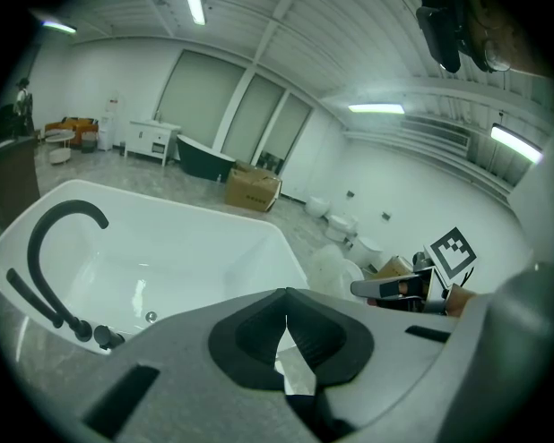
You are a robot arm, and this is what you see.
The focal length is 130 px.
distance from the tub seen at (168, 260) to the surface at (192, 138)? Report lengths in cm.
Around 311.9 cm.
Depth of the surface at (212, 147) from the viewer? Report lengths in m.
Close to 2.805 m.
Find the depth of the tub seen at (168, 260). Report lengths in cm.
72.8 cm from the camera.
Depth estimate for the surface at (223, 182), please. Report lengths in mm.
It's about 2684 mm away.
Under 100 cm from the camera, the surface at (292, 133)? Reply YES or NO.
NO
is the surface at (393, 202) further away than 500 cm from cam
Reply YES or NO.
NO
